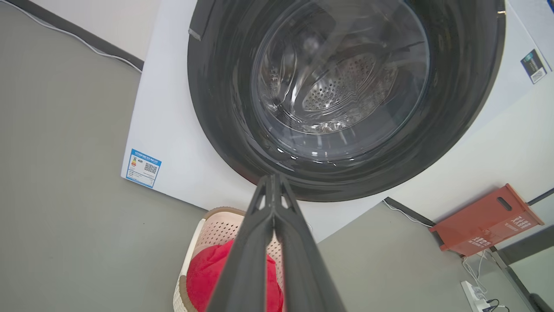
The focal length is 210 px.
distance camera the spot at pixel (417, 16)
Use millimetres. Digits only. 279
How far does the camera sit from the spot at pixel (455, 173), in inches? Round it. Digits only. 37
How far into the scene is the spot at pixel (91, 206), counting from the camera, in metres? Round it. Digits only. 0.43
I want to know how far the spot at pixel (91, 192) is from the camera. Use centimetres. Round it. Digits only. 45
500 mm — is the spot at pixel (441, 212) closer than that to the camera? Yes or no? no
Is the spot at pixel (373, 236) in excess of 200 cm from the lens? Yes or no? no
